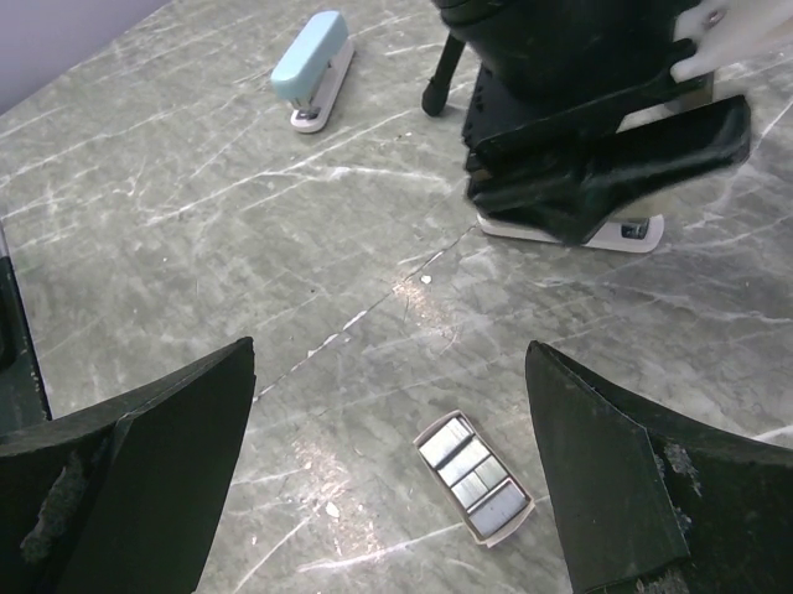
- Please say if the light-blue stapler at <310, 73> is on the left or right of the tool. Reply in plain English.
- To line up with the light-blue stapler at <310, 73>, the gripper must shift left.
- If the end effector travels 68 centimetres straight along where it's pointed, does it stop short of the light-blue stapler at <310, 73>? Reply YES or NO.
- NO
